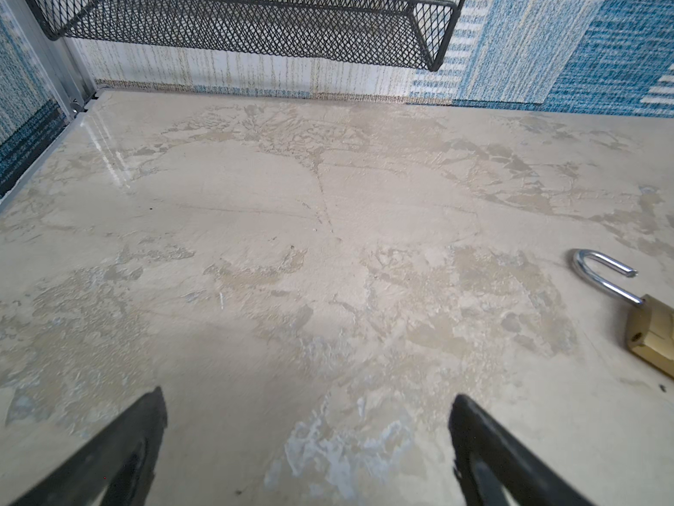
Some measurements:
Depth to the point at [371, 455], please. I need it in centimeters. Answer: Around 15.2 centimeters.
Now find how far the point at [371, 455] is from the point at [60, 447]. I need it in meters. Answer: approx 0.154 meters
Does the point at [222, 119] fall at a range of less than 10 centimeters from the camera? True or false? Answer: False
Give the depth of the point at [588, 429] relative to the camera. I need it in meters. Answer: Looks like 0.178 meters.
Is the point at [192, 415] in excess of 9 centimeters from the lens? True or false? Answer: True
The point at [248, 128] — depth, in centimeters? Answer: Maybe 30.6 centimeters.
